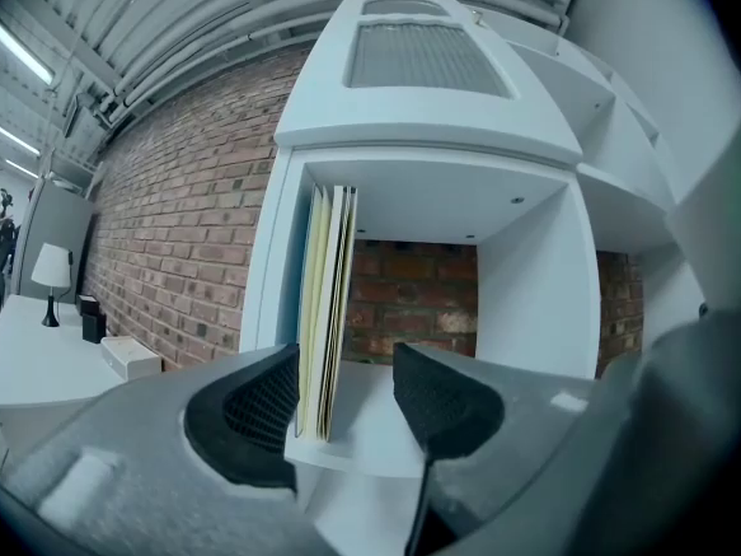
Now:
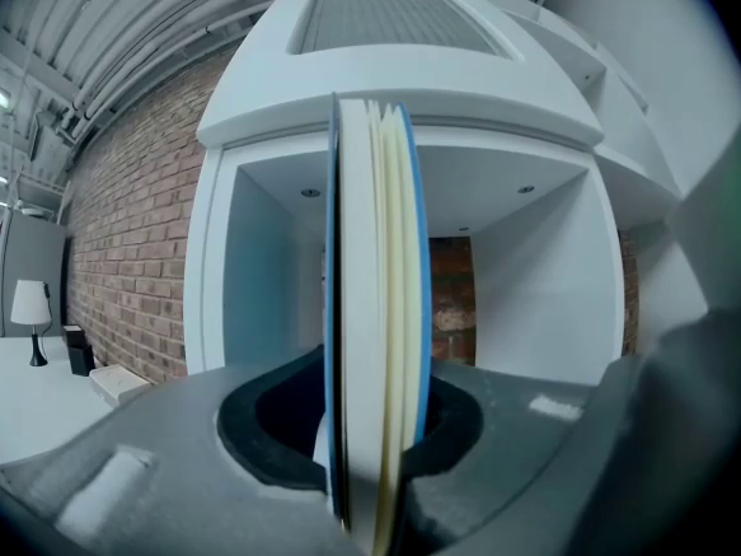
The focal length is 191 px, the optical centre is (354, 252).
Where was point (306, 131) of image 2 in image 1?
[358, 145]
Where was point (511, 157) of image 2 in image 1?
[500, 174]
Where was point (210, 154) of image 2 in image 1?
[282, 152]
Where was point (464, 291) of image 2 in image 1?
[469, 296]
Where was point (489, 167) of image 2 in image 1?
[484, 181]
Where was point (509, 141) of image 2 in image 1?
[498, 162]
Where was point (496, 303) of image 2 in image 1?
[495, 303]
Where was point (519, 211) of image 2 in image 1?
[516, 222]
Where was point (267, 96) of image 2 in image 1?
[331, 117]
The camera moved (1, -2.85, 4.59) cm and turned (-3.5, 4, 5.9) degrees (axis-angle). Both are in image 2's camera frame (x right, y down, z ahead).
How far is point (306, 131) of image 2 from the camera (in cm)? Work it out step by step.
Match in image 1: (358, 145)
Lens distortion: too large to triangulate
Estimated depth ~ 9.9 cm
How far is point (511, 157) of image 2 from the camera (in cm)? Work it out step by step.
Match in image 1: (500, 174)
Lens distortion: too large to triangulate
Estimated depth ~ 9.3 cm
